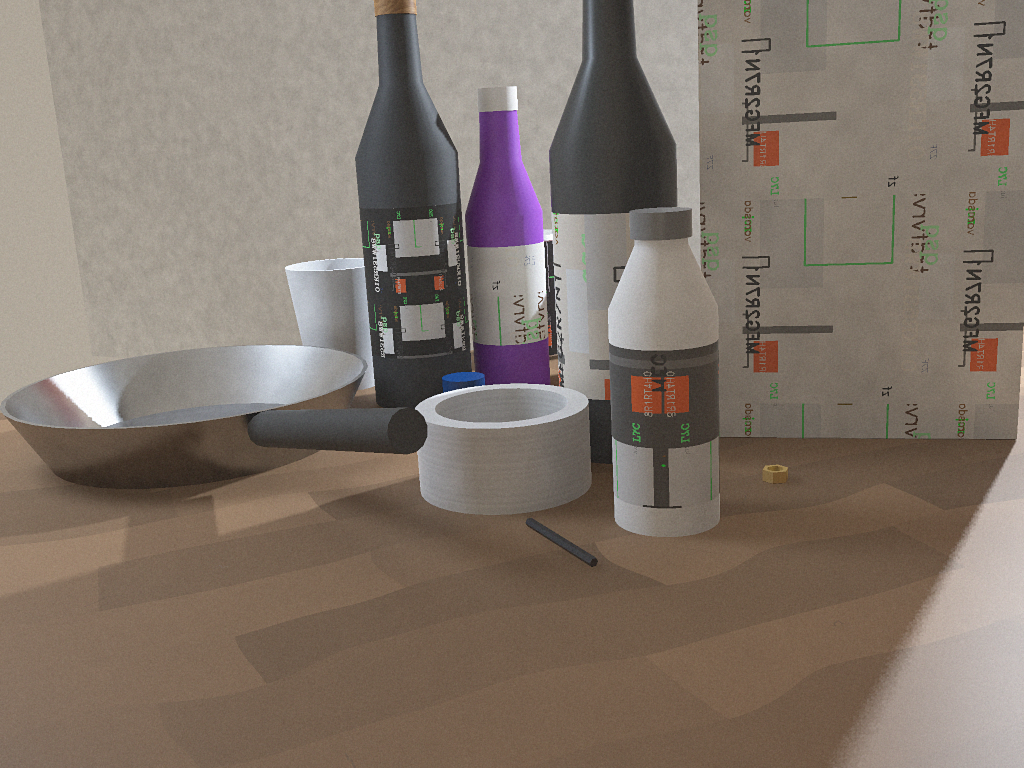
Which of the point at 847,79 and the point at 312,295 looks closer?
the point at 847,79

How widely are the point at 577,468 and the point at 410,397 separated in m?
0.237

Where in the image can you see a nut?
(775,474)

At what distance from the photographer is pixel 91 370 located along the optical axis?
0.785m

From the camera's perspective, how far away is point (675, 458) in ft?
1.669

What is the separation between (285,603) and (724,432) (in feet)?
1.054

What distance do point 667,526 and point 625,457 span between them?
40 millimetres

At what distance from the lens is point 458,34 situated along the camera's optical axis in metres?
4.332

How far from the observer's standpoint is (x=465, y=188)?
4485mm

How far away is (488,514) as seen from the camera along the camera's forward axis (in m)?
0.562

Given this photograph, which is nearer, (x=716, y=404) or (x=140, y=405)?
(x=716, y=404)

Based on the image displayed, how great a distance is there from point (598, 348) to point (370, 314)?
9.18 inches

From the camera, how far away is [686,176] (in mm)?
4004

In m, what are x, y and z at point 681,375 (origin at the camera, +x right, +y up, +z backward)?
(0.081, 0.004, -0.500)

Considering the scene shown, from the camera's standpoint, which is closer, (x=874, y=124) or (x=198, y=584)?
(x=198, y=584)

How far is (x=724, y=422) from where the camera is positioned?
0.672 meters

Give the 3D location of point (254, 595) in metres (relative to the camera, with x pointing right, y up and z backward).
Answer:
(-0.117, -0.096, -0.478)

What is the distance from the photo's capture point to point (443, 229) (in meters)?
0.763
